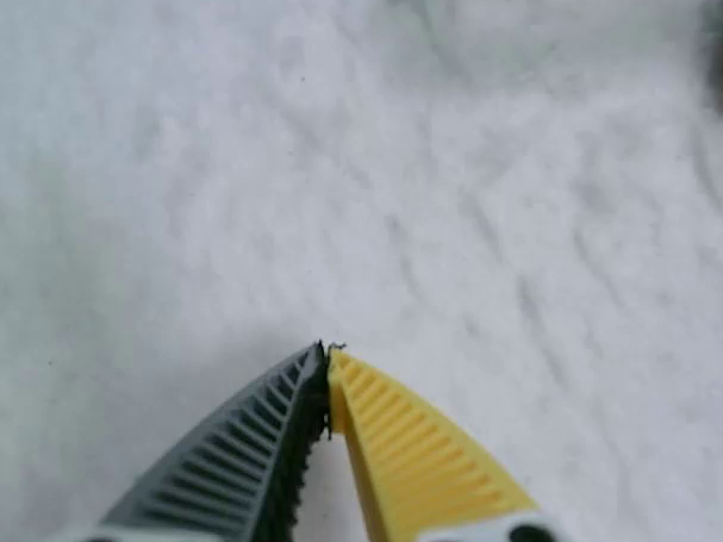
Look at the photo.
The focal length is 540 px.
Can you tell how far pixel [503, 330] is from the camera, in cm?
Approximately 14.1 centimetres.

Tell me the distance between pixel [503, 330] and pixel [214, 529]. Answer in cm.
Approximately 8.8 centimetres.

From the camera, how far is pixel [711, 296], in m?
Approximately 0.134 metres.

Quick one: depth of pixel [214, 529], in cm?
Approximately 7.8 centimetres.

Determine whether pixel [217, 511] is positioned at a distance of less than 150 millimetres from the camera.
Yes.

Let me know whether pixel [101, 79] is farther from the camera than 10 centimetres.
Yes.

